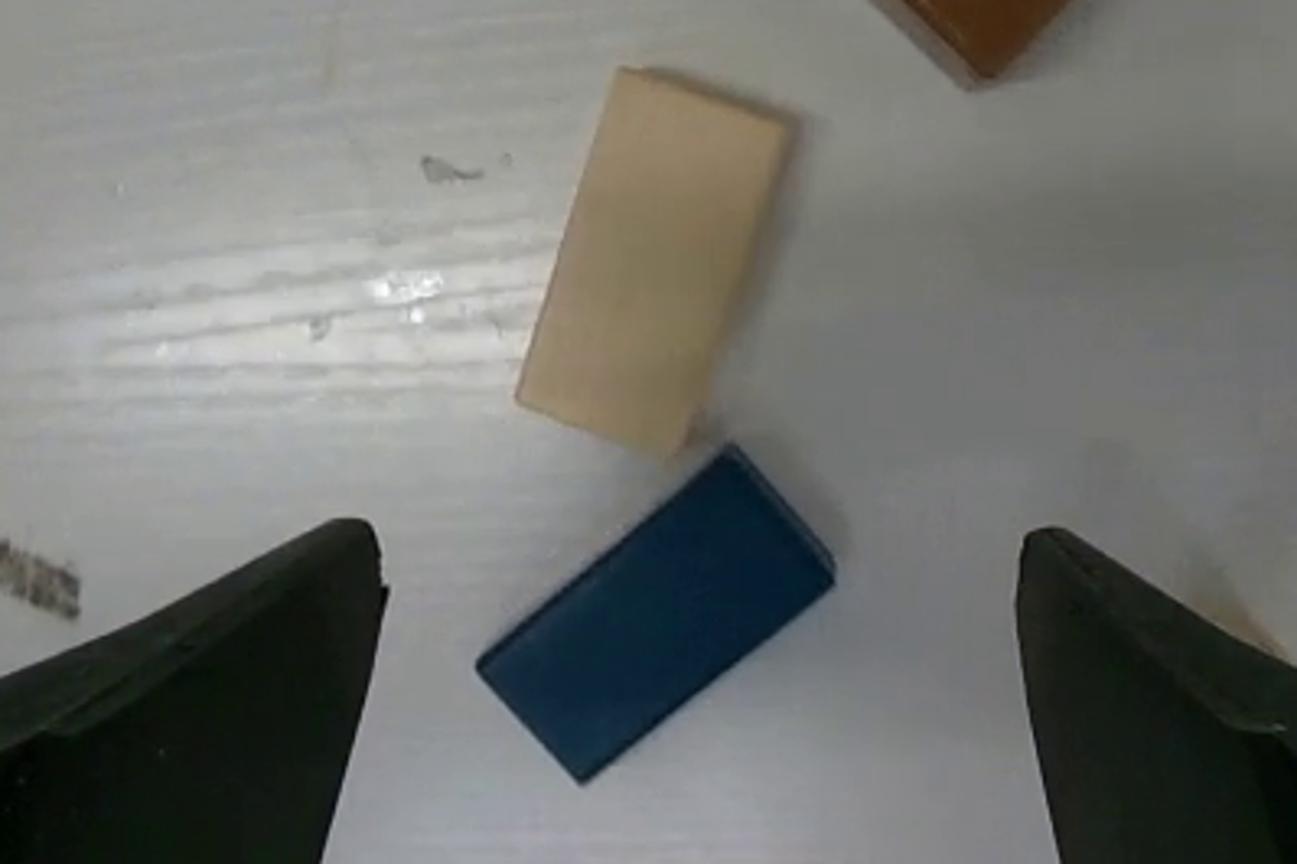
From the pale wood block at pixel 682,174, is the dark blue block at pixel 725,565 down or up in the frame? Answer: Down.
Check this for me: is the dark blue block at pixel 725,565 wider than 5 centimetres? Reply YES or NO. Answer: NO.
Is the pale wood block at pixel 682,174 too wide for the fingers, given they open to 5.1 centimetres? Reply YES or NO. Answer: NO.
